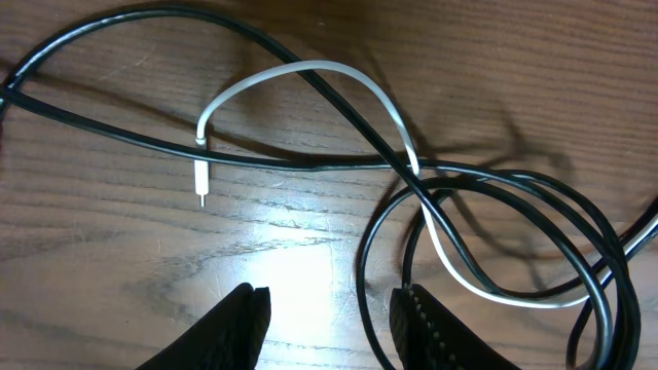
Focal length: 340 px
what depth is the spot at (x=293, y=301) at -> 18.2 centimeters
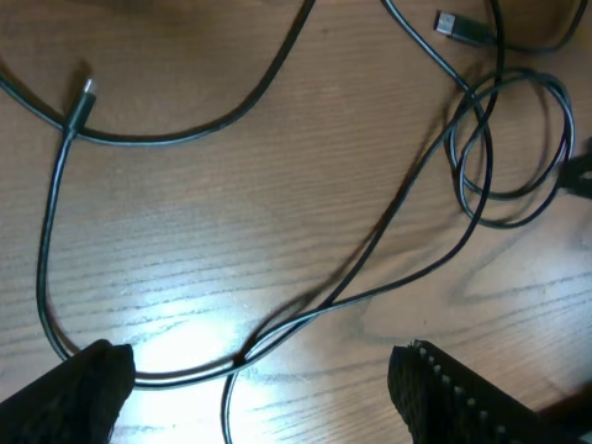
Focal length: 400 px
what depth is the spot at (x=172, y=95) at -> 22.7 centimeters
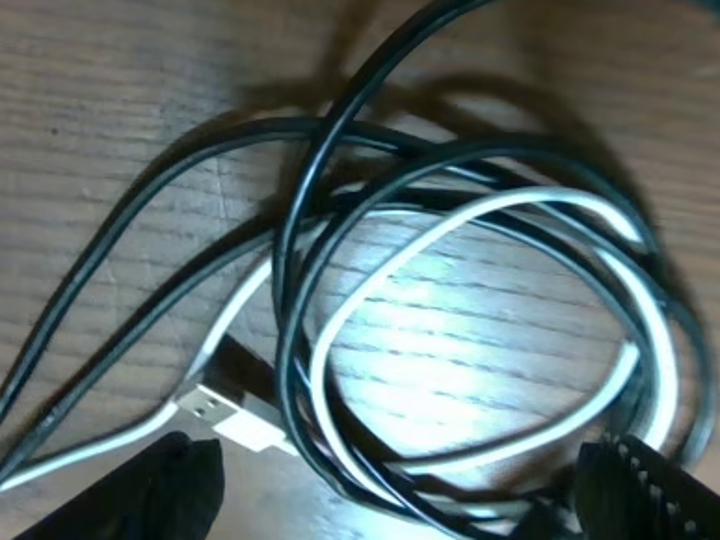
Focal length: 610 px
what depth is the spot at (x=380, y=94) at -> 12.5 centimeters
